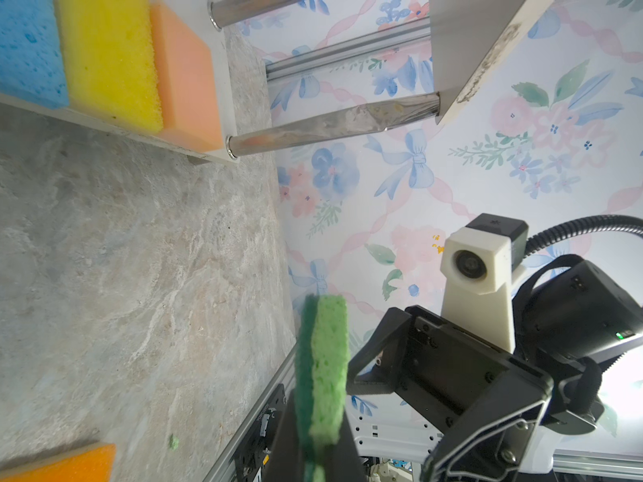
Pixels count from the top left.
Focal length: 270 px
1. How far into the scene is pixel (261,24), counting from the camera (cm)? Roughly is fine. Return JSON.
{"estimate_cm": 62}
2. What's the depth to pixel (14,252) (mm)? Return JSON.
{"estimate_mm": 187}
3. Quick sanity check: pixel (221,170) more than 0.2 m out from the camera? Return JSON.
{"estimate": true}
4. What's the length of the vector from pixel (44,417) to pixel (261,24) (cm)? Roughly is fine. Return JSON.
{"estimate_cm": 72}
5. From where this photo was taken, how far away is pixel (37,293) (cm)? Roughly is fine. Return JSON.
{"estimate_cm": 20}
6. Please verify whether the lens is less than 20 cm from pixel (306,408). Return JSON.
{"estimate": true}
